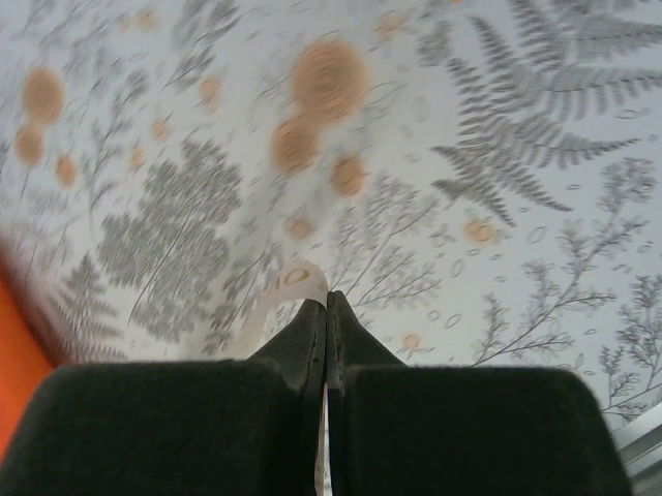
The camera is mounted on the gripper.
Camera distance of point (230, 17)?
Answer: 244 mm
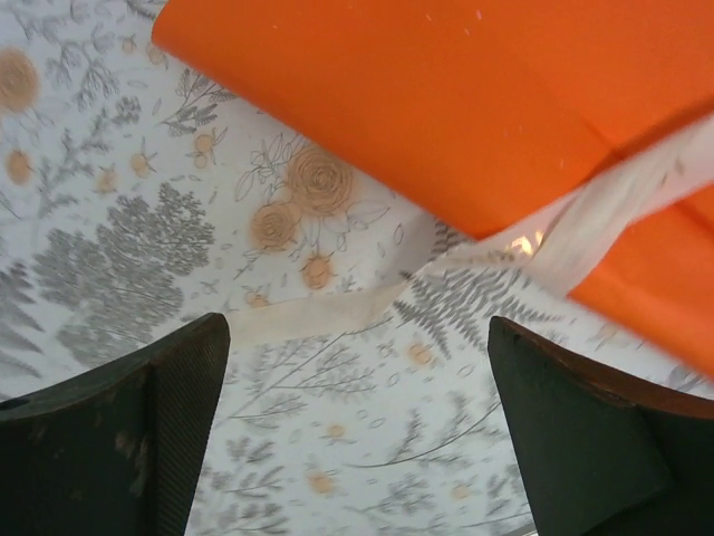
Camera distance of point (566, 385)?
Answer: 93 mm
